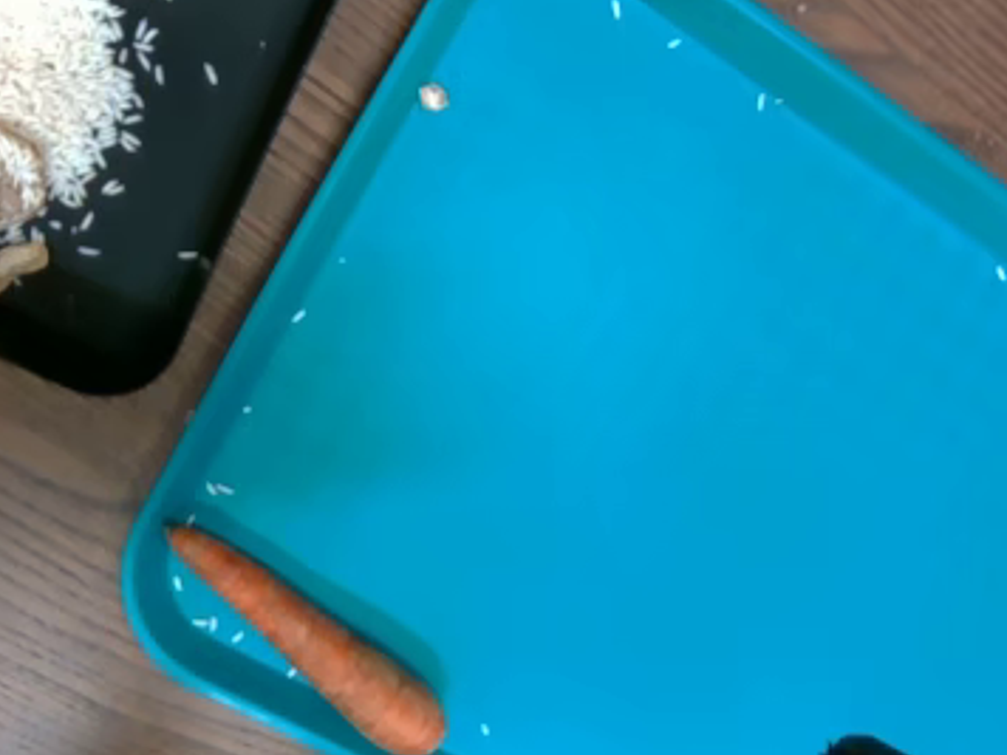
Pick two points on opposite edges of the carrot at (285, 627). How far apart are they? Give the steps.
Actual size ≈ 12.6 cm
Opposite edges: (167, 536), (440, 746)
Apparent size = sqrt((440 - 167)^2 + (746 - 536)^2) = 344 px
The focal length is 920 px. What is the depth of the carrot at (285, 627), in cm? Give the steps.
Distance = focal length * actual size / apparent size = 920 * 12.6 / 344 = 33.7 cm
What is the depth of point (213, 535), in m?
0.34
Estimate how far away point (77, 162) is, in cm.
30.4
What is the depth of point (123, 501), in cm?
33.3
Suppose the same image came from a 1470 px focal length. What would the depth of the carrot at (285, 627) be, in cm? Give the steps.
Distance = focal length * actual size / apparent size = 1470 * 12.6 / 344 = 53.8 cm
